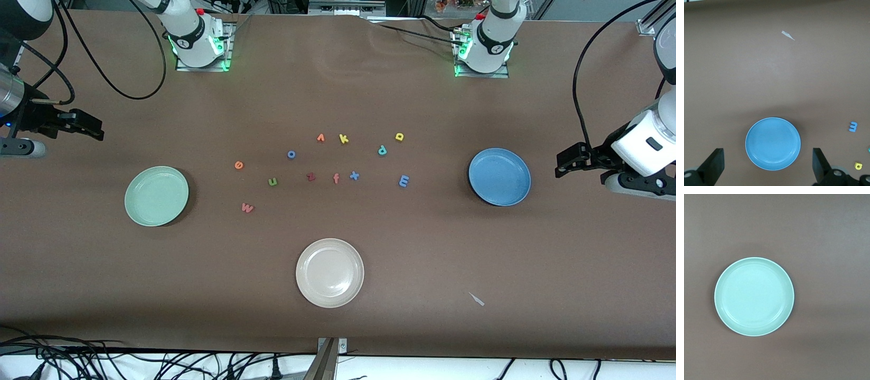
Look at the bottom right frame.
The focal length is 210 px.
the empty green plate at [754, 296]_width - 19.9 centimeters
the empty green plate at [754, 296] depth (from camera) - 54.3 centimeters
